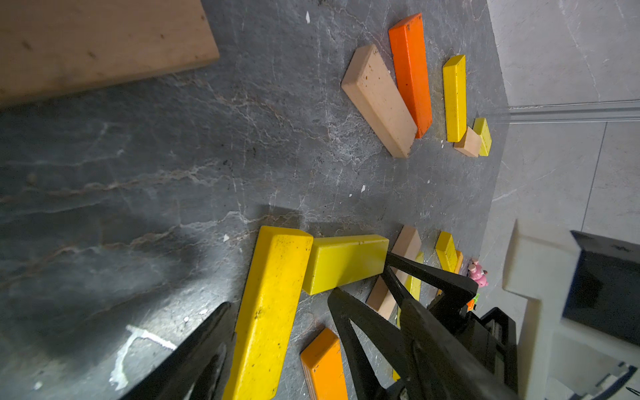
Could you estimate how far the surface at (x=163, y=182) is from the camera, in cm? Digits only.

8.7

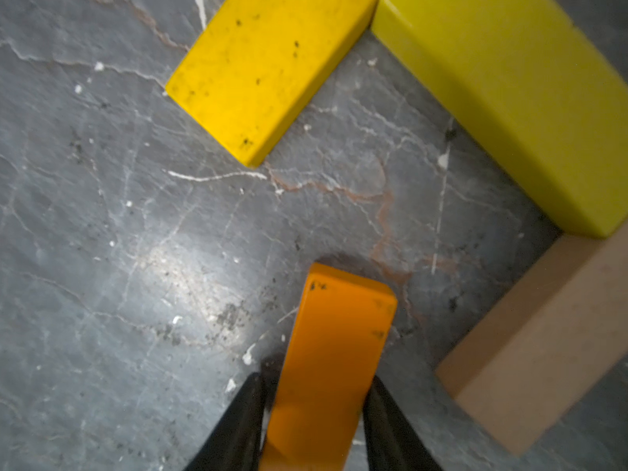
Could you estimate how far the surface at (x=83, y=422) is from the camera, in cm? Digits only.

10.0

